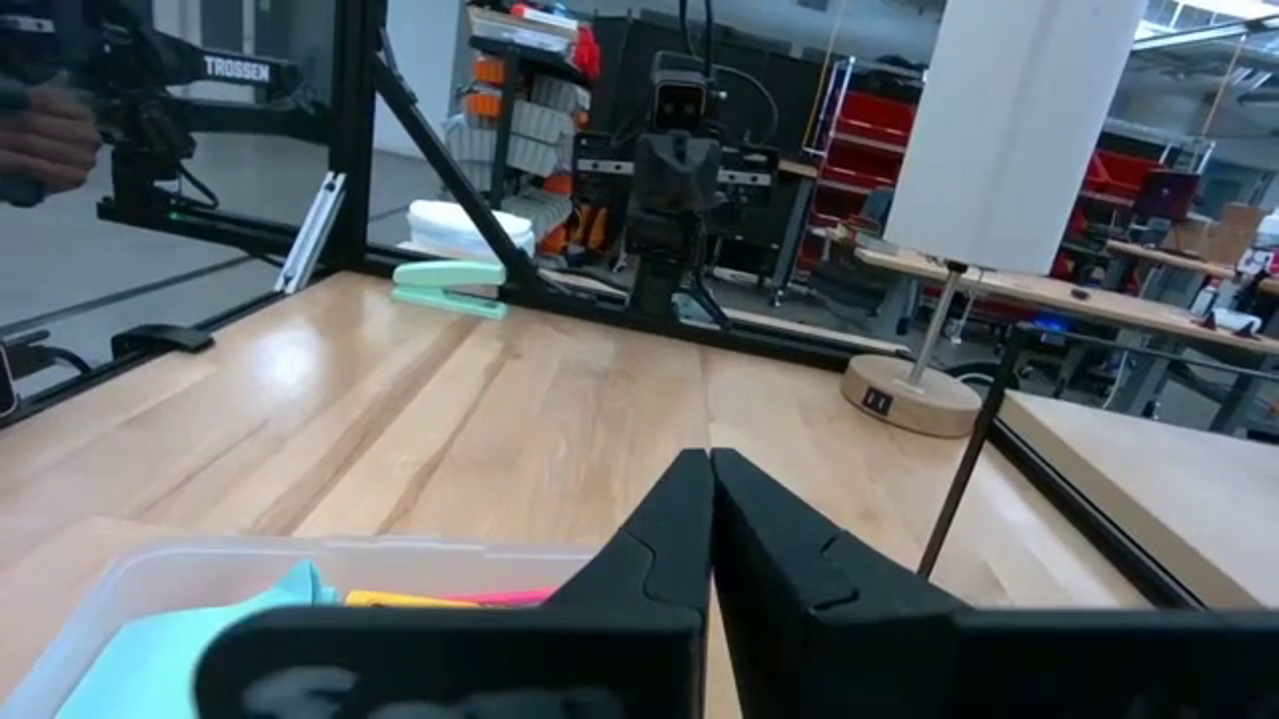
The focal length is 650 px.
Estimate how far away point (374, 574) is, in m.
0.284
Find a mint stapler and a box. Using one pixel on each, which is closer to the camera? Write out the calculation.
Mint stapler: pixel (428, 280), depth ≈ 67.8 cm
Box: pixel (184, 572), depth ≈ 26.5 cm
Compare the depths: 26.5 < 67.8
Closer to the camera: box
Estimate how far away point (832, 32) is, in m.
3.772
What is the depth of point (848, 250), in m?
3.149
